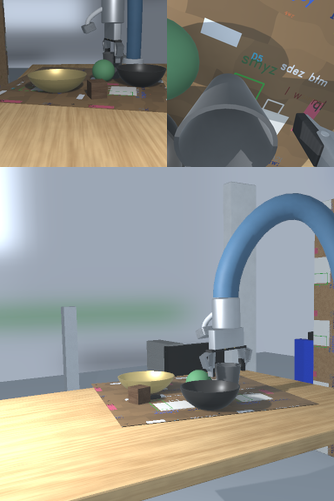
From where the picture was taken, the cup at column 226, row 128 is about 13.7 cm away.
The spot at column 233, row 115 appears at a camera distance of 15.2 cm.
In this photo, of the spot at column 169, row 77 and the spot at column 175, row 15, the more distant one is the spot at column 175, row 15.
